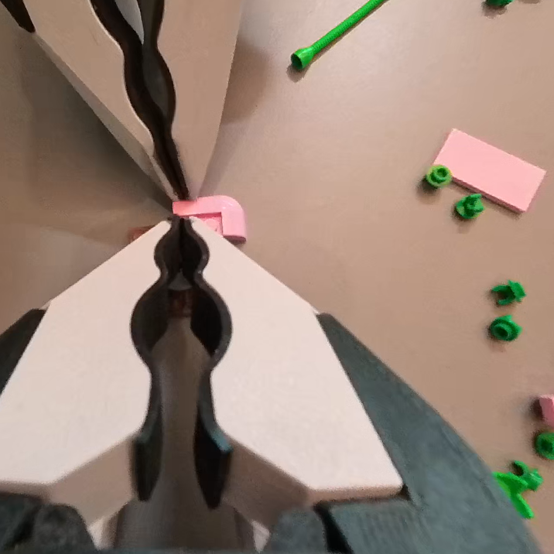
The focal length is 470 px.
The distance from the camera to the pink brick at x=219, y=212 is 16.0 centimeters.
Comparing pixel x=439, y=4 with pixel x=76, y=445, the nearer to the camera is pixel x=76, y=445.
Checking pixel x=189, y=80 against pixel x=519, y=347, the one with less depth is pixel x=189, y=80.
